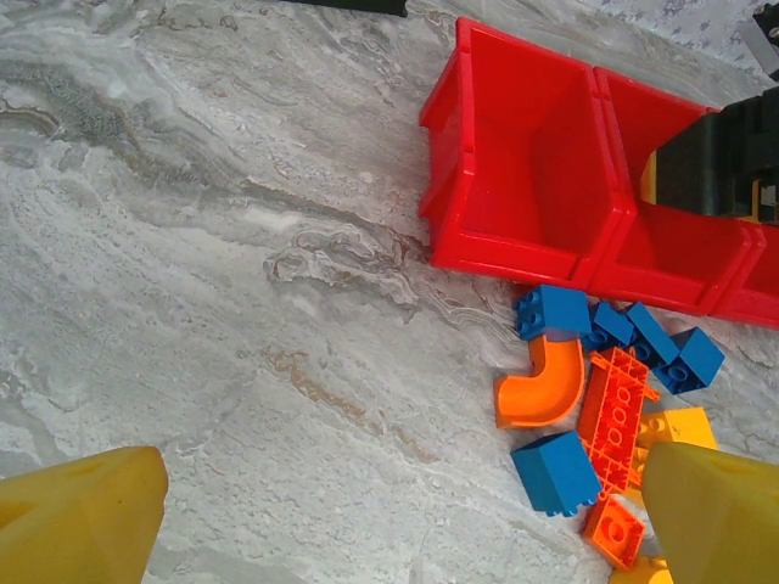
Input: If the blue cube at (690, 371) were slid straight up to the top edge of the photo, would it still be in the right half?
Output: yes
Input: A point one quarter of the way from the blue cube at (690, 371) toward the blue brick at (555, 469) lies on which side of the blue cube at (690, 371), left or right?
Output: left
